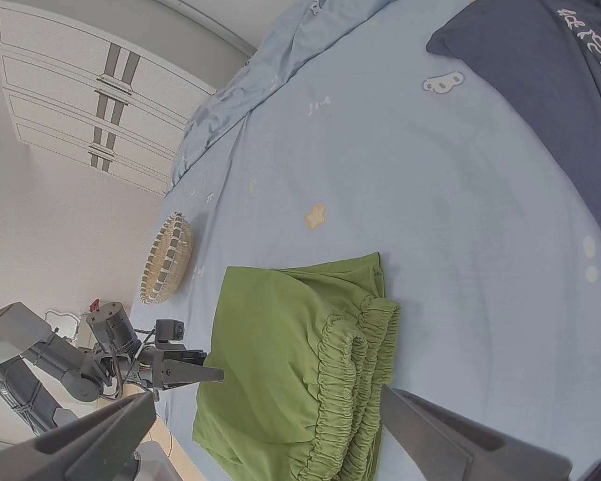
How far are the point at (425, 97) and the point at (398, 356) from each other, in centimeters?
29.4 cm
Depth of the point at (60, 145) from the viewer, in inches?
60.1 in
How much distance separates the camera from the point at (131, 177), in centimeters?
206.2 cm
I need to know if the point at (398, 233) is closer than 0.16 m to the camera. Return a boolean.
False
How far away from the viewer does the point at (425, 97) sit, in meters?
0.271 m
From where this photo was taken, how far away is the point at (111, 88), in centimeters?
111.5 cm
